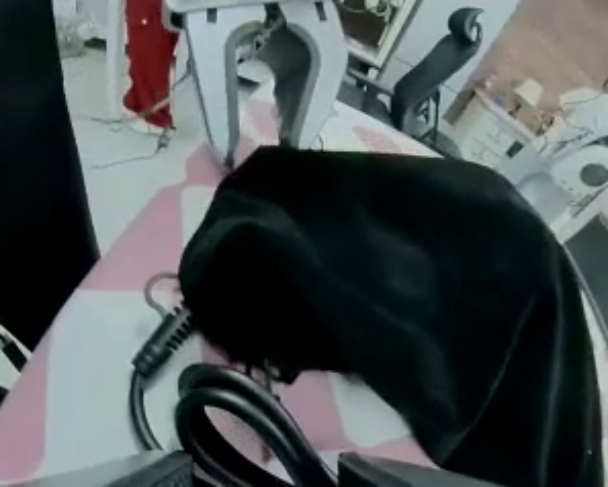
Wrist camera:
The offset in depth of point (222, 68) relative to the plug at pixel (158, 342) is 57 mm.
From the plug at pixel (158, 342) to point (523, 134) it is 3023 mm.
Measured from the camera, point (136, 328) is 131 mm away.
In this photo, of point (87, 78) and point (144, 426), the more distant one is point (87, 78).
The depth at point (242, 115) is 316 mm.
